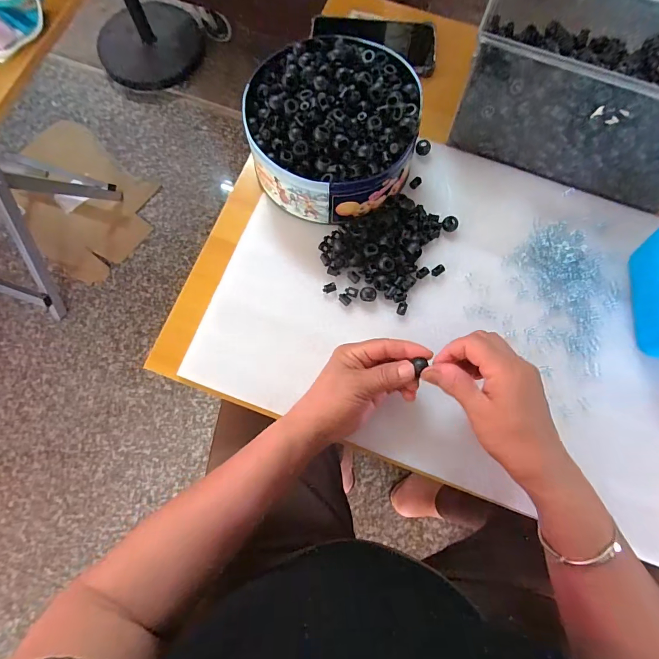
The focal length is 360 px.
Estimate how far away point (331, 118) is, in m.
0.365
